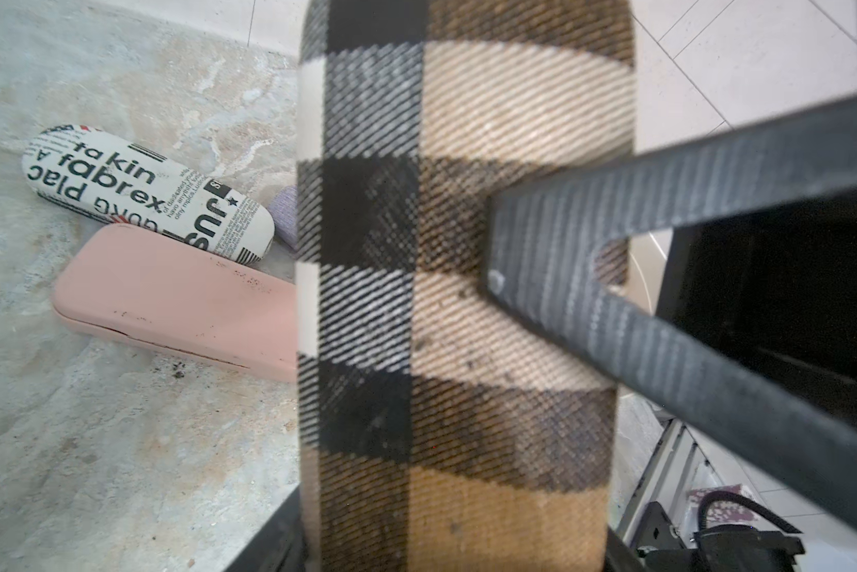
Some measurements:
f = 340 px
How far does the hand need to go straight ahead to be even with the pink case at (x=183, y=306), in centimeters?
14.4
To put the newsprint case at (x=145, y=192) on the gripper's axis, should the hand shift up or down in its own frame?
up
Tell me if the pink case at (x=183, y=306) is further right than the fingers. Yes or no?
no
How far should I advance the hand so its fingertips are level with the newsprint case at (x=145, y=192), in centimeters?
19.5
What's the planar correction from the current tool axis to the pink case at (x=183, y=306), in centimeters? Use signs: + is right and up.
(-17.8, -3.7)
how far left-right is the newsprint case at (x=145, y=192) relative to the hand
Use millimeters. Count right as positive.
-219
